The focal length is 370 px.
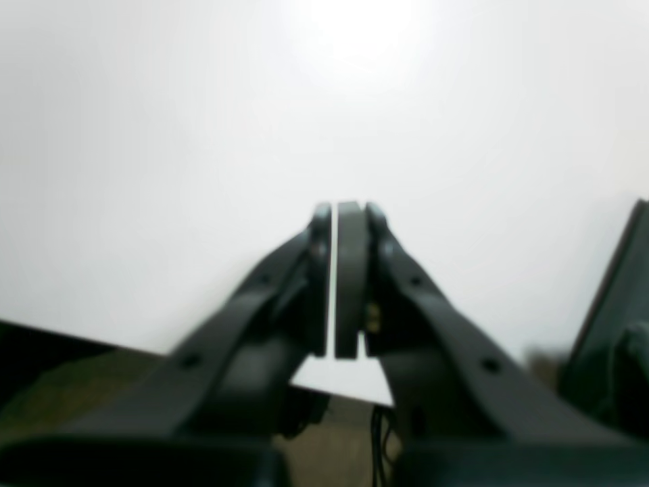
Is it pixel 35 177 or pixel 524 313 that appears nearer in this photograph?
pixel 35 177

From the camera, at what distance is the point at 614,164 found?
7.08 inches

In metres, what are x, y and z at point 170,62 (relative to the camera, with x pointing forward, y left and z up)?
(0.135, 0.055, 0.065)

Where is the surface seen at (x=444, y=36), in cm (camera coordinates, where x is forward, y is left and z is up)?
(15.3, -5.1, 8.7)

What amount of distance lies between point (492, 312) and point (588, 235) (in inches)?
2.58

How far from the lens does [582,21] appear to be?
165 millimetres

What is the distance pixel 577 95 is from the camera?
0.17m

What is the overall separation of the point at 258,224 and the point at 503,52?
0.430 ft

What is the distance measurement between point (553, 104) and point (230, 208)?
155 millimetres

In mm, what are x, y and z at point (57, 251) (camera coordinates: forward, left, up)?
(136, 96, -3)

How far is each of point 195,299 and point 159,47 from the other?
94 millimetres

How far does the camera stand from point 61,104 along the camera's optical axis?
13.0cm

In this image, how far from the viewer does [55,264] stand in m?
0.14

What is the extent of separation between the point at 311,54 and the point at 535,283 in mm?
150

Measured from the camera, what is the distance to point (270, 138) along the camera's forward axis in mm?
145

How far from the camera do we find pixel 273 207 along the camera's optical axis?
0.15 m

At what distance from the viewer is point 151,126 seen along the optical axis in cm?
13.7

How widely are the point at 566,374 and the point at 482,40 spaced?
174 mm

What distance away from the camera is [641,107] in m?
0.18
